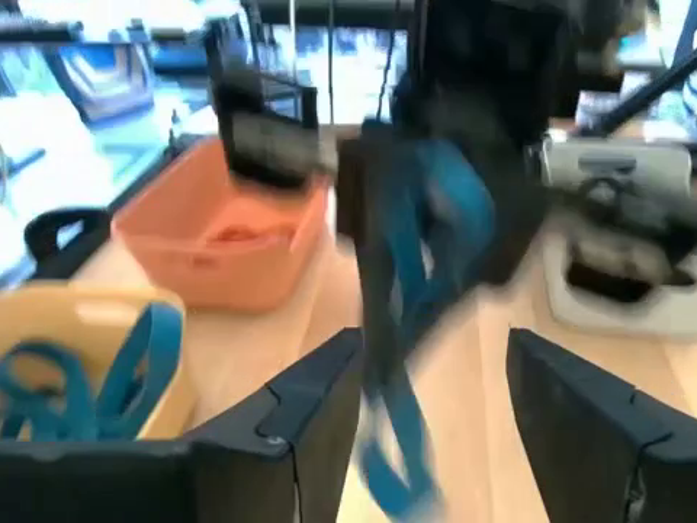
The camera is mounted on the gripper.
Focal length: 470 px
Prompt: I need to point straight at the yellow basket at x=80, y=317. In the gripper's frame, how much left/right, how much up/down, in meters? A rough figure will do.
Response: Left: 0.23 meters, down: 0.09 meters.

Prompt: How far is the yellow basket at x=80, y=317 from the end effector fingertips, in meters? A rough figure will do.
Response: 0.31 meters.

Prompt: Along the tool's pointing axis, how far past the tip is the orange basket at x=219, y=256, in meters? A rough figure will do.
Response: 0.24 meters.

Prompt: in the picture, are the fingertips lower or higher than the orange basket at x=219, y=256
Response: Lower.

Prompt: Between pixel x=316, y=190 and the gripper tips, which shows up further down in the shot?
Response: The gripper tips.

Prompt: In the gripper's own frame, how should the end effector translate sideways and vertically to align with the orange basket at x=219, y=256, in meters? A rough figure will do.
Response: Left: 0.14 meters, down: 0.06 meters.

